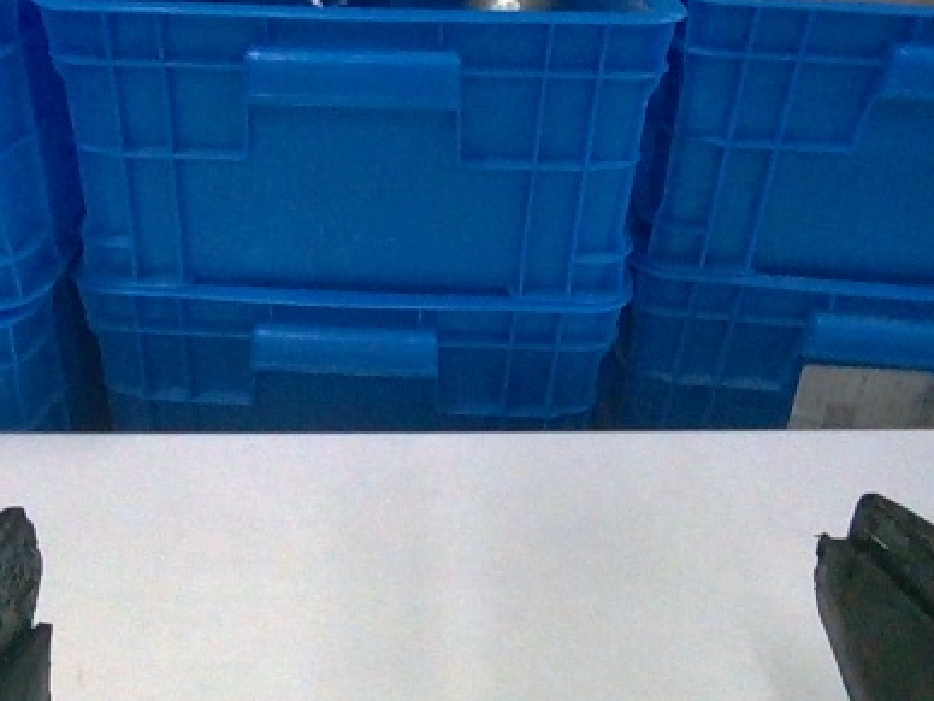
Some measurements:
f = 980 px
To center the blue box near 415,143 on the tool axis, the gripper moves 0.022 m to the right and 0.109 m down.
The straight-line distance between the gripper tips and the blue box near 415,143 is 0.399 m.
